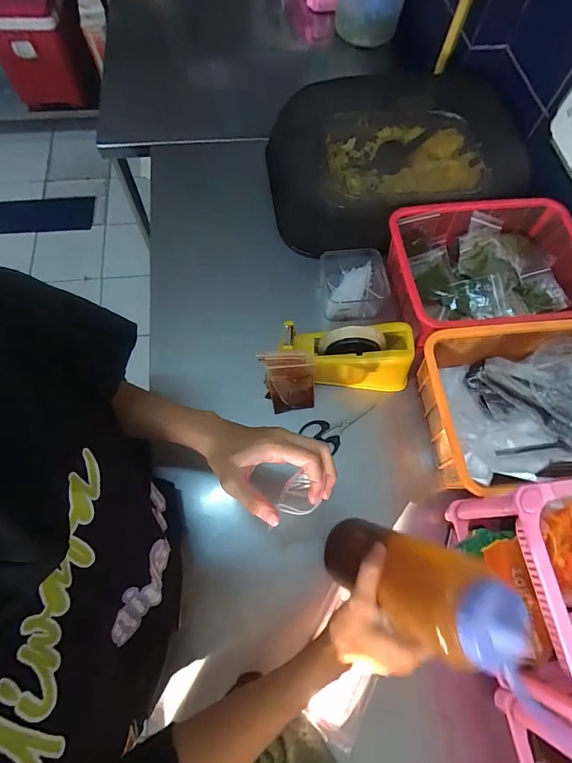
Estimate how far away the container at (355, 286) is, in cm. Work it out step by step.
Edges: (356, 249), (356, 321)
True size: about 12.1 cm
Apparent size = 321 - 249 = 72 px
Focal length: about 390 px
Distance = focal length * true size / apparent size = 390 * 12.1 / 72 = 65.5 cm
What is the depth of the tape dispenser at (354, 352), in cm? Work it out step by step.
Edges: (278, 350), (414, 351)
True size: about 20.0 cm
Apparent size = sqrt((414 - 278)^2 + (351 - 350)^2) = 136 px
Distance = focal length * true size / apparent size = 390 * 20.0 / 136 = 57.4 cm
